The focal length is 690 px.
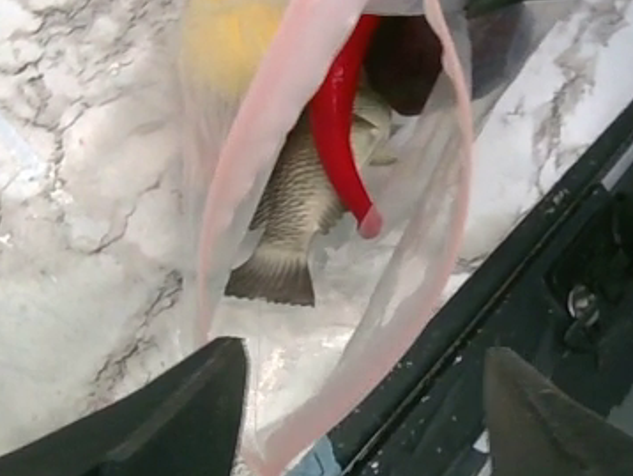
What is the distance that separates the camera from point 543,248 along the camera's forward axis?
19.06 inches

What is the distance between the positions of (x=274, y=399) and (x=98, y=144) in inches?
6.09

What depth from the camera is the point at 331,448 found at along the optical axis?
38.5 centimetres

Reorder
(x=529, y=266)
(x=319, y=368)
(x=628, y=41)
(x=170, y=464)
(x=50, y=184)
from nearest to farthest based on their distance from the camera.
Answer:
(x=170, y=464)
(x=50, y=184)
(x=319, y=368)
(x=529, y=266)
(x=628, y=41)

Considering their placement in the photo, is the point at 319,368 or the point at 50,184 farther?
the point at 319,368

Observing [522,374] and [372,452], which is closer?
[522,374]

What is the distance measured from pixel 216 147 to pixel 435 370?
0.20 m

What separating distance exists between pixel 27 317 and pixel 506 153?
32.6cm

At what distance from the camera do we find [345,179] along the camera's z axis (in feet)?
1.01

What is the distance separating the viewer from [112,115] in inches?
14.08

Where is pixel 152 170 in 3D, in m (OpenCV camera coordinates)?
(-0.081, -0.033, 0.361)

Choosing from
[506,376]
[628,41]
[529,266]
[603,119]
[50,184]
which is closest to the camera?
[506,376]

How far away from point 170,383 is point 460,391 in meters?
0.33

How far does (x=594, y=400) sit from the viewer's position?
472mm

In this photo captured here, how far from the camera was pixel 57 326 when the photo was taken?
0.32 m

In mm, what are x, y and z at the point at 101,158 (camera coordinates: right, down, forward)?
(-103, -38, 351)

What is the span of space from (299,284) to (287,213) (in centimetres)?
3.2

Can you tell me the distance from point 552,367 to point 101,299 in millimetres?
297

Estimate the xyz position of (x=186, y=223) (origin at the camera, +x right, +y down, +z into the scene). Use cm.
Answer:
(-6.5, -0.7, 36.3)

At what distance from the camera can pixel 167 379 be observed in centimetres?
12.0

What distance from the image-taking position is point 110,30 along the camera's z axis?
367mm

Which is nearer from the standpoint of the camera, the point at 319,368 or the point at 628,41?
the point at 319,368

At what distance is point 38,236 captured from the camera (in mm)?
329
